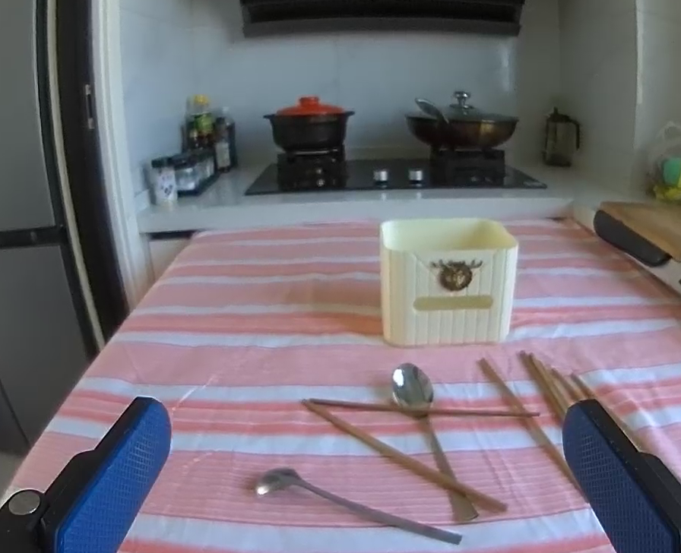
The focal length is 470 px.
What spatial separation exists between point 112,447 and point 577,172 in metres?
1.516

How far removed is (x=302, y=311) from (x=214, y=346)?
0.454ft

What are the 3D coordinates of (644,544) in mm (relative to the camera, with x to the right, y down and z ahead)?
(57, 51, 64)

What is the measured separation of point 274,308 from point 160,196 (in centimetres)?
57.2

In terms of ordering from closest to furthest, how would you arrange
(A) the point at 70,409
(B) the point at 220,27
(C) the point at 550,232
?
(A) the point at 70,409 → (C) the point at 550,232 → (B) the point at 220,27

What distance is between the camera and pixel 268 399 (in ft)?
1.579

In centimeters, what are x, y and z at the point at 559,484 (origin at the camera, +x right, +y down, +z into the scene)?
(18.3, 17.7, 33.9)

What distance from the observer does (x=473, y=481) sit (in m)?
0.358

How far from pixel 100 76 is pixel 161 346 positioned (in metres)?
0.627

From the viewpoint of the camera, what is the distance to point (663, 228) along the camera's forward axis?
712 mm

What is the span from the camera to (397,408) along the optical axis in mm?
459

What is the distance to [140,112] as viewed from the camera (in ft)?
3.356

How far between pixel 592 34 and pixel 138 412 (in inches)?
59.87

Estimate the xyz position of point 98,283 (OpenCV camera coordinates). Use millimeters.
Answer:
(-572, 19, 1006)

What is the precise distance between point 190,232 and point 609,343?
0.889 meters

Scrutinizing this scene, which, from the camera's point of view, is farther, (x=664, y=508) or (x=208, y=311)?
(x=208, y=311)

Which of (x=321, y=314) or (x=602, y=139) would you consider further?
(x=602, y=139)

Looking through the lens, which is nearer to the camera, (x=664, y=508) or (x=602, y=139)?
(x=664, y=508)

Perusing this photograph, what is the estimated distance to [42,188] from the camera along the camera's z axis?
3.042 ft

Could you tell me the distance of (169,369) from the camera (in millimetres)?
532

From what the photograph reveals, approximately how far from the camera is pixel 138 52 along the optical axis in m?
0.979

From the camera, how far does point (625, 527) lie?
72 mm

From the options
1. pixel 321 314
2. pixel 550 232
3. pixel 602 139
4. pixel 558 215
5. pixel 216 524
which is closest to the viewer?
pixel 216 524
